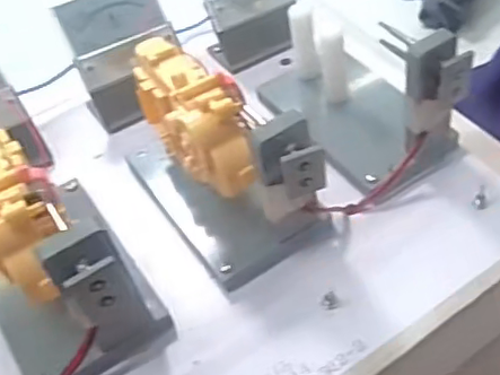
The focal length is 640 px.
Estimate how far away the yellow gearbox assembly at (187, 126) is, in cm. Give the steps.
Edge pixels: (148, 38), (247, 191)
Actual span ≈ 9.3 cm
Apparent span = √((247 - 148)² + (191 - 38)²) = 182 px
Depth = focal length × actual span / apparent span = 640 × 9.3 / 182 = 32.7 cm
